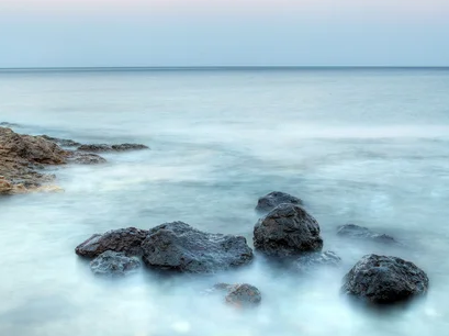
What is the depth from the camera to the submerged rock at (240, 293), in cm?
520.7
